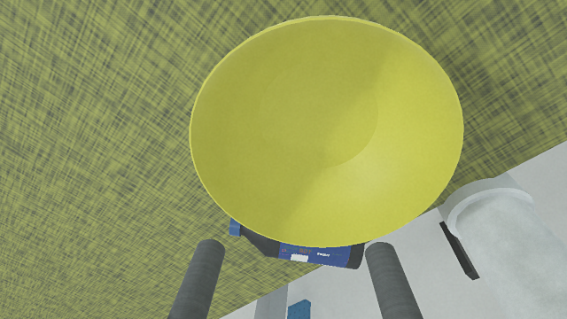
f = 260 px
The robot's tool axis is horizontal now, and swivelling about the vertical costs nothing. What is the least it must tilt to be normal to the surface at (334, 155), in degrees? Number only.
90
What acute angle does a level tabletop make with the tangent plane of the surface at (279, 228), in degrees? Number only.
84
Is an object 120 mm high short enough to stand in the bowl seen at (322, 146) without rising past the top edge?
no
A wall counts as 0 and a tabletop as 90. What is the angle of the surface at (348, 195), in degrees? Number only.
36
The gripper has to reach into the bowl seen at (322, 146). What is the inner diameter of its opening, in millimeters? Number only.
204
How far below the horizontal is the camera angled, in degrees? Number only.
55
